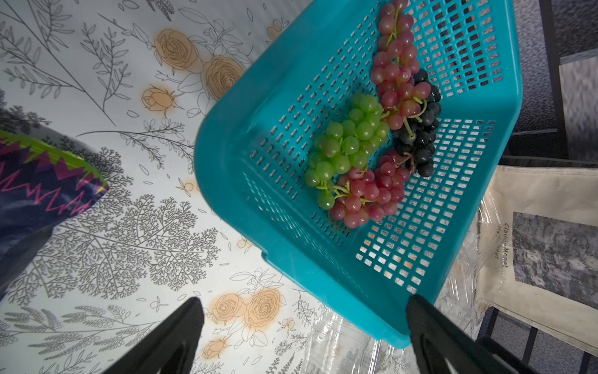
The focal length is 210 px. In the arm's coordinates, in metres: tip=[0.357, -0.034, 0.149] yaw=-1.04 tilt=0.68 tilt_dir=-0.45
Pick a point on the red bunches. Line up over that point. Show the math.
Red bunches: at (365, 194)
Going straight down, the gripper lands at: (227, 228)
Offset right in the picture: about 0.147 m
Offset up in the picture: about 0.023 m
Picture right, in the arm's axes = (cos(yaw), sin(yaw)) = (cos(-1.04), sin(-1.04)) = (0.506, -0.862)
Picture up, in the arm's axes = (-sin(yaw), cos(yaw)) = (0.862, 0.506)
Move = offset right * picture right + offset up * picture up = 0.147 * (0.506, -0.862) + 0.023 * (0.862, 0.506) = (0.094, -0.115) m
Goal = tip + move = (0.357, -0.034) + (0.094, -0.115) = (0.451, -0.149) m
Distance to move = sqrt(0.094^2 + (-0.115)^2) = 0.149 m
Lined up before the move (within 0.02 m)? 0.149 >= 0.02, so no
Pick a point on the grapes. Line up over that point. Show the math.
Grapes: at (365, 145)
Going straight down, the gripper lands at: (227, 228)
Offset right in the picture: about 0.142 m
Offset up in the picture: about 0.076 m
Picture right, in the arm's axes = (cos(yaw), sin(yaw)) = (cos(-1.04), sin(-1.04)) = (0.506, -0.862)
Picture up, in the arm's axes = (-sin(yaw), cos(yaw)) = (0.862, 0.506)
Move = offset right * picture right + offset up * picture up = 0.142 * (0.506, -0.862) + 0.076 * (0.862, 0.506) = (0.137, -0.084) m
Goal = tip + move = (0.357, -0.034) + (0.137, -0.084) = (0.494, -0.118) m
Distance to move = sqrt(0.137^2 + (-0.084)^2) = 0.161 m
Lined up before the move (within 0.02 m)? 0.161 >= 0.02, so no
